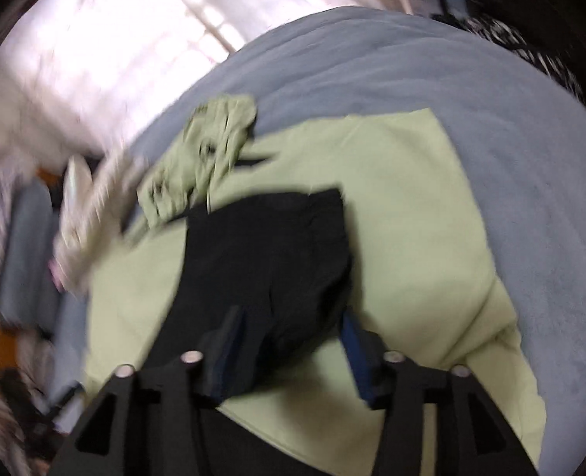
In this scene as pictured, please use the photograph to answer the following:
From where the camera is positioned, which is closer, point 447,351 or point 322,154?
point 447,351

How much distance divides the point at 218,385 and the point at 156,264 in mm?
236

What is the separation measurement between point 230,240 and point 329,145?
0.397 ft

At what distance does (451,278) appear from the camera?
0.101 m

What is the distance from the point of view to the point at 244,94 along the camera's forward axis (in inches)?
15.14

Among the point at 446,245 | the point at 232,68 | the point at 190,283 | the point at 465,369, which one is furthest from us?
the point at 232,68

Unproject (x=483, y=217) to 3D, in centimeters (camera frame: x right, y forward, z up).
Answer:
(11.9, 11.3, 1.5)

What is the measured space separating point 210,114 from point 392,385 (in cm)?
43.5

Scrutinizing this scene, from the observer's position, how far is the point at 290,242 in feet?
0.474

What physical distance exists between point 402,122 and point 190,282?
0.752 ft

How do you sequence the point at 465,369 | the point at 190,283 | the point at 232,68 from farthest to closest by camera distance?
the point at 232,68 > the point at 190,283 > the point at 465,369

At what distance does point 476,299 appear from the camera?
0.292 ft

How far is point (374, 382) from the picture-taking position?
0.064m

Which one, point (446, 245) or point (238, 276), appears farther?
point (238, 276)

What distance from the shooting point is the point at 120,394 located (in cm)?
4.6

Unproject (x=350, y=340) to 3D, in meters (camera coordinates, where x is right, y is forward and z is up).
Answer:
(0.024, 0.089, -0.041)

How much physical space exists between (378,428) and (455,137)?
207mm

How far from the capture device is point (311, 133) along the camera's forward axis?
226 mm

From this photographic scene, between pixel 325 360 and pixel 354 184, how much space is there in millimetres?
120

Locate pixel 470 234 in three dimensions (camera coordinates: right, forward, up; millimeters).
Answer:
(95, 102, 3)

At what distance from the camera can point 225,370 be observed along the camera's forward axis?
70 millimetres

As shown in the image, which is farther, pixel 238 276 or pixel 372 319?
pixel 238 276

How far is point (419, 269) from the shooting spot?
0.375ft
